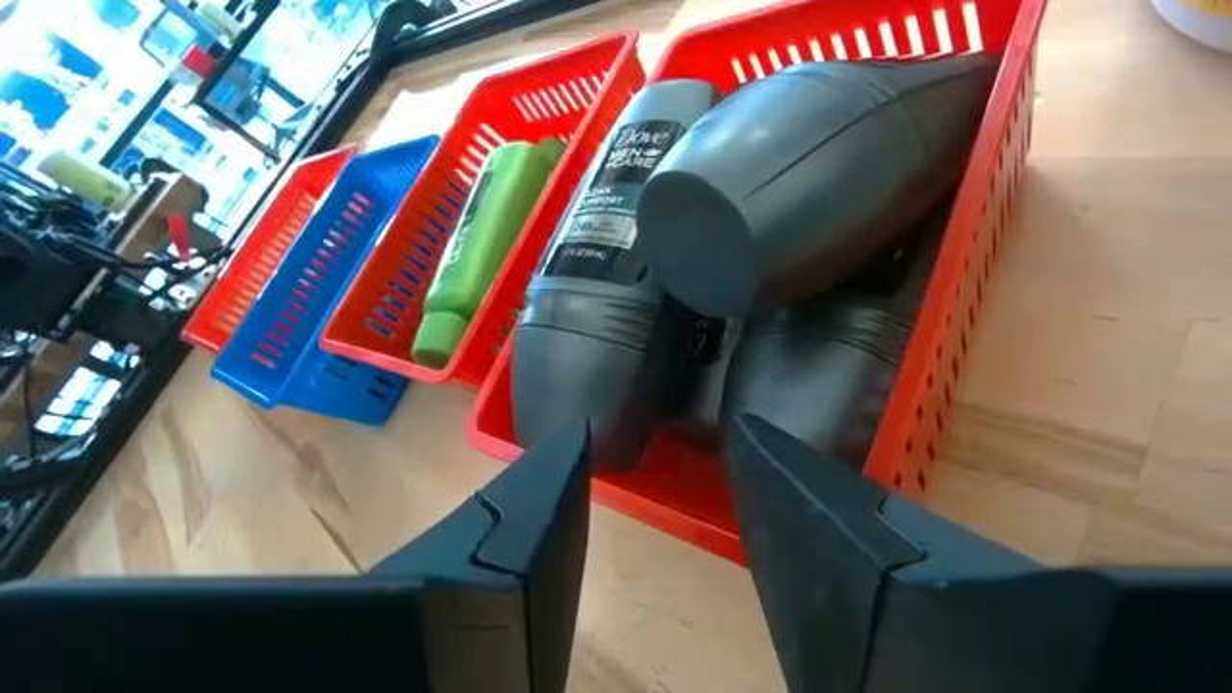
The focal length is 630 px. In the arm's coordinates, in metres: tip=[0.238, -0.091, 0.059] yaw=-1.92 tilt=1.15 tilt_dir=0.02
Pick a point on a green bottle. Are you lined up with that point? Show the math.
Green bottle: pixel (520, 164)
Spot straight below the gripper: (846, 565)
Error right in the image ≈ -0.074 m
Error up in the image ≈ 0.162 m
Image right, in the arm's axes = (cos(yaw), sin(yaw)) = (cos(-1.92), sin(-1.92)) = (-0.342, -0.940)
Image up, in the arm's axes = (-sin(yaw), cos(yaw)) = (0.940, -0.342)
Move = error right × image right + error up × image up = -0.074 × (-0.342, -0.940) + 0.162 × (0.940, -0.342) = (0.178, 0.014) m
Target = tip + move = (0.238, -0.091) + (0.178, 0.014) = (0.416, -0.077) m
Distance to move = √(0.178² + 0.014²) = 0.179 m
Lined up (within 0.02 m)? 0.179 ≥ 0.02, so no
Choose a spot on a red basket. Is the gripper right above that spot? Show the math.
Red basket: pixel (780, 47)
Spot straight below the gripper: (846, 565)
Error right in the image ≈ 0.032 m (as if seen from straight overhead; perspective puts the point's pixel left of the landing spot)
Error up in the image ≈ 0.142 m
Image right, in the arm's axes = (cos(yaw), sin(yaw)) = (cos(-1.92), sin(-1.92)) = (-0.342, -0.940)
Image up, in the arm's axes = (-sin(yaw), cos(yaw)) = (0.940, -0.342)
Move = error right × image right + error up × image up = 0.032 × (-0.342, -0.940) + 0.142 × (0.940, -0.342) = (0.123, -0.079) m
Target = tip + move = (0.238, -0.091) + (0.123, -0.079) = (0.361, -0.170) m
Distance to move = √(0.123² + (-0.079)²) = 0.146 m
Lined up (within 0.02 m)? 0.146 ≥ 0.02, so no
